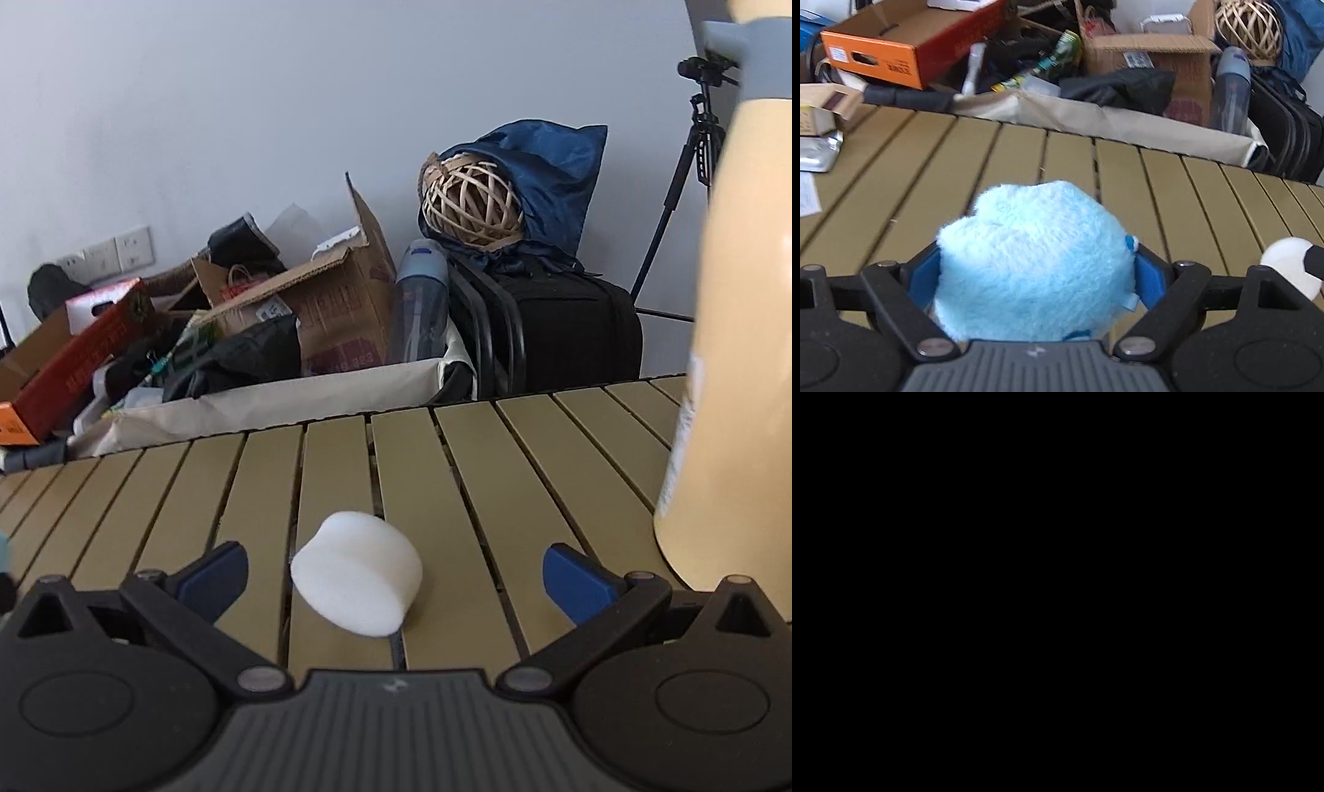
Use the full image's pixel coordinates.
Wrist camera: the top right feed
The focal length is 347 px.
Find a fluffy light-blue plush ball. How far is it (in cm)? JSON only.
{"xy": [1031, 250], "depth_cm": 11.4}
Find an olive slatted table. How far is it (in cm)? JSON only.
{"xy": [1086, 167], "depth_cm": 38.2}
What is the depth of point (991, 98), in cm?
47.1
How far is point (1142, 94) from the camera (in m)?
0.458
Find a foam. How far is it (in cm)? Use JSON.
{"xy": [1286, 255], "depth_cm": 21.9}
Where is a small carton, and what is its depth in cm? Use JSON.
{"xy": [800, 112], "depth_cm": 33.6}
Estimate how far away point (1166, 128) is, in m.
0.464
